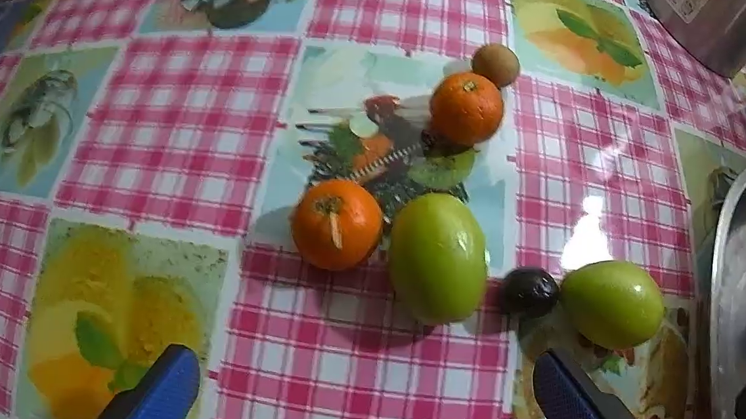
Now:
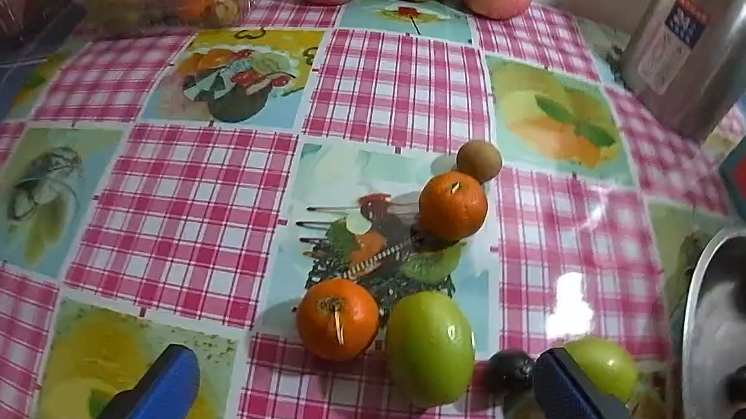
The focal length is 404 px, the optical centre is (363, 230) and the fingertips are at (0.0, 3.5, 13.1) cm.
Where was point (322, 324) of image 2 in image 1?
[316, 226]
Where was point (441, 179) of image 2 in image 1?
[454, 78]
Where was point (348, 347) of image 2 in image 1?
[346, 253]
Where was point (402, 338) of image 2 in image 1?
[408, 245]
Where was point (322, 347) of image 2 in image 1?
[317, 254]
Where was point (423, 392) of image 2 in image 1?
[429, 308]
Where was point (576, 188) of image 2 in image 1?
[600, 104]
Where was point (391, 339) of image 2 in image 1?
[395, 247]
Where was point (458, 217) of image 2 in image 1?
[472, 116]
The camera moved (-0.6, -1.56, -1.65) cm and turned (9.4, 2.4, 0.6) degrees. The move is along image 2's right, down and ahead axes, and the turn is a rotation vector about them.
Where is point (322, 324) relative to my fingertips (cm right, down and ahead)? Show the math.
Same point in image 1: (316, 226)
Lens distortion: too large to triangulate
Depth by eye ≈ 16.3 cm
Right of the camera = (x − centre x) × depth ÷ focal length = (322 − 363) × 16.3 ÷ 404 = -1.7 cm
Down from the camera = (y − centre y) × depth ÷ focal length = (324 − 230) × 16.3 ÷ 404 = 3.8 cm
Offset = (right, down, depth) − fingertips = (-1.7, 3.8, 16.3) − (0.0, 3.5, 13.1) = (-1.7, 0.3, 3.2) cm
Would the fingertips close on that exact spot? no
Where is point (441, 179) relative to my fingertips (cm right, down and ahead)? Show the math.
Same point in image 1: (454, 78)
Lens distortion: too large to triangulate
Depth by eye ≈ 20.6 cm
Right of the camera = (x − centre x) × depth ÷ focal length = (441 − 363) × 20.6 ÷ 404 = 4.0 cm
Down from the camera = (y − centre y) × depth ÷ focal length = (179 − 230) × 20.6 ÷ 404 = -2.6 cm
Offset = (right, down, depth) − fingertips = (4.0, -2.6, 20.6) − (0.0, 3.5, 13.1) = (4.0, -6.1, 7.5) cm
Would the fingertips close on that exact spot? no
